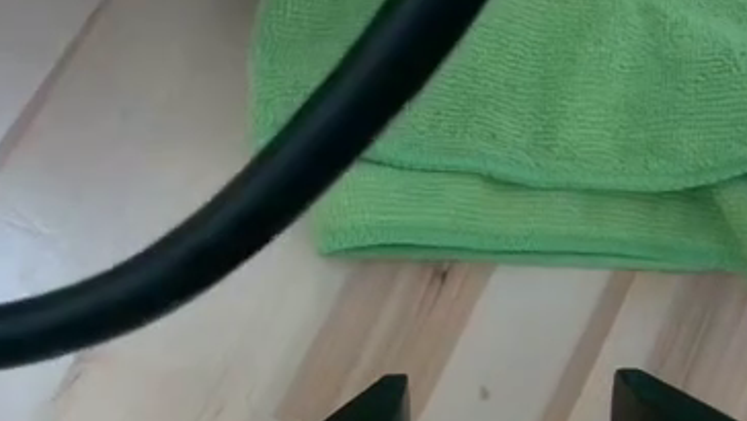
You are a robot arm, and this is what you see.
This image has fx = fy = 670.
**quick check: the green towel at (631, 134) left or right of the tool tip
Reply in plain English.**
To reach the green towel at (631, 134), the hand has to go right.

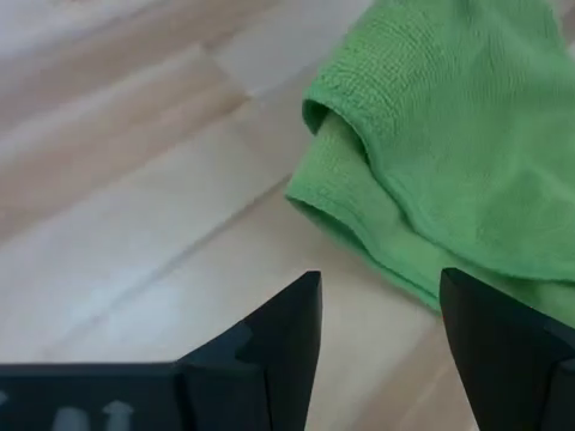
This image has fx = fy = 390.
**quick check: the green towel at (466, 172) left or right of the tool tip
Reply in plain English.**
To reach the green towel at (466, 172), the hand has to go right.

